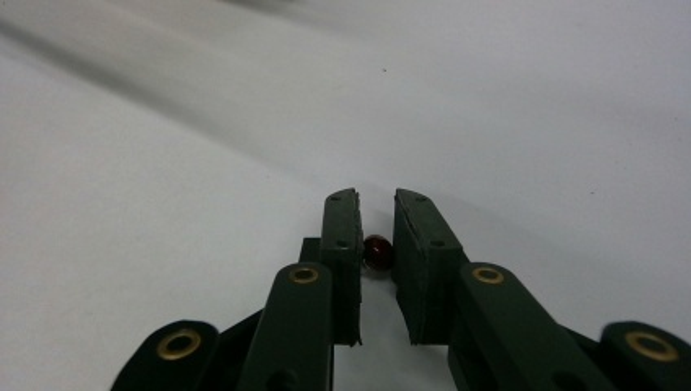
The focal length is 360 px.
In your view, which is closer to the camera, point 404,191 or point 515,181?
point 404,191

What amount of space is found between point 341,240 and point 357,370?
0.151 feet

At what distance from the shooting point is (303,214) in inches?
4.79

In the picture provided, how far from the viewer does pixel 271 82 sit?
0.491ft

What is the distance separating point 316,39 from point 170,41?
0.232 ft

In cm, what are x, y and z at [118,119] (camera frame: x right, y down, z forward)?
(-9.5, -3.2, 14.8)

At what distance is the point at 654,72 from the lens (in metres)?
0.14

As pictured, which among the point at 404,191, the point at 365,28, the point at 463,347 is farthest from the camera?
the point at 365,28

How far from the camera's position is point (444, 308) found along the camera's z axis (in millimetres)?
74

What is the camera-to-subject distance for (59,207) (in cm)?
13.1

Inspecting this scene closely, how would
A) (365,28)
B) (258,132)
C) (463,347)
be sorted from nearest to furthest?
1. (463,347)
2. (258,132)
3. (365,28)

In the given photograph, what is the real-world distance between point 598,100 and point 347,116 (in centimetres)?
9.5

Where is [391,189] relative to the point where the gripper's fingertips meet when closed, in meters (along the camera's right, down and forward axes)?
(0.007, -0.008, 0.011)

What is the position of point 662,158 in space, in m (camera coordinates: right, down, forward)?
(0.108, -0.012, 0.120)

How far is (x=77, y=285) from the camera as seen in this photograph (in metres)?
0.12

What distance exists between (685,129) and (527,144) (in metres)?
0.05

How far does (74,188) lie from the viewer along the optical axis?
135 mm

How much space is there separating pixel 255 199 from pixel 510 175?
89 mm

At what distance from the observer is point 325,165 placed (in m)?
0.13

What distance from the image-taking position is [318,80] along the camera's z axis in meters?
0.15

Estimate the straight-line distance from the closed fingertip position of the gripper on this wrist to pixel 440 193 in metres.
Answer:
0.03

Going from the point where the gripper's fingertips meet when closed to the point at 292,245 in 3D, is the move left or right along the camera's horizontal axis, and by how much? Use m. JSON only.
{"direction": "left", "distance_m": 0.026}

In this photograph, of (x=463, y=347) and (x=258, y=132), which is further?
(x=258, y=132)

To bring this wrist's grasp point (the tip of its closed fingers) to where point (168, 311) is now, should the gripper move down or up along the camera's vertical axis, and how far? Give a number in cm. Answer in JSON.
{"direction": "down", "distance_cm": 3.0}

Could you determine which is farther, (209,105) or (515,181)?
(209,105)

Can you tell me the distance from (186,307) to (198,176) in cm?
4.7

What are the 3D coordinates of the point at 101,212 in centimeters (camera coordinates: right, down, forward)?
(-8.9, 0.6, 12.9)
